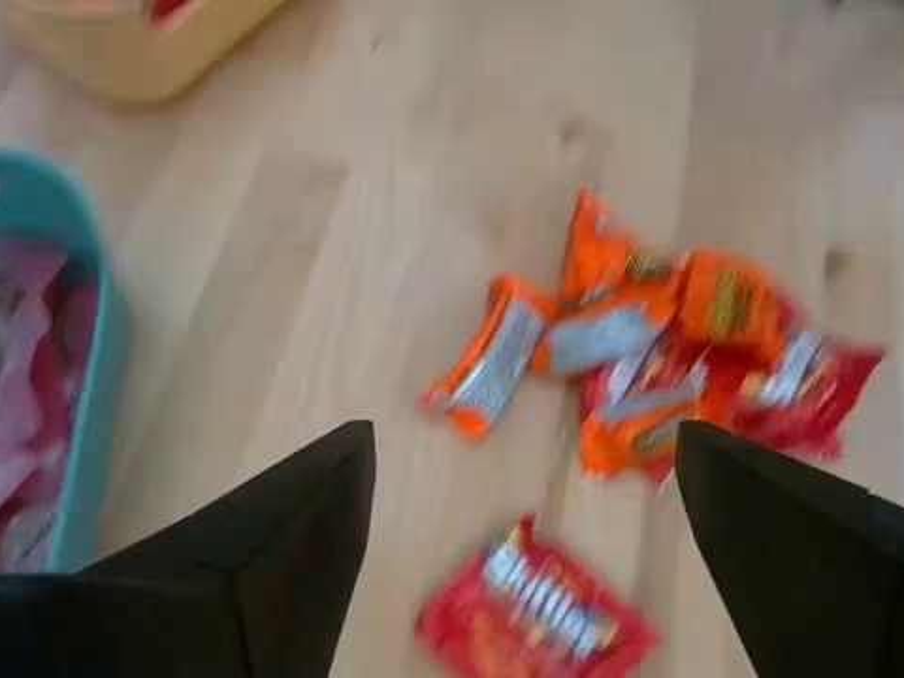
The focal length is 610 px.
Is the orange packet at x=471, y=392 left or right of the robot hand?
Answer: Left.
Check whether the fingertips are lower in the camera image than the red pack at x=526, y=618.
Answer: No.
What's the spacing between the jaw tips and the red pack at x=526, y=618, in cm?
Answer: 18.2 cm.
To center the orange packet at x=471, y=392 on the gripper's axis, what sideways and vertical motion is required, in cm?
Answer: 1.5 cm left / 6.5 cm down.
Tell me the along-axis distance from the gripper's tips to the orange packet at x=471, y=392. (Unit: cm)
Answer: 16.8 cm.
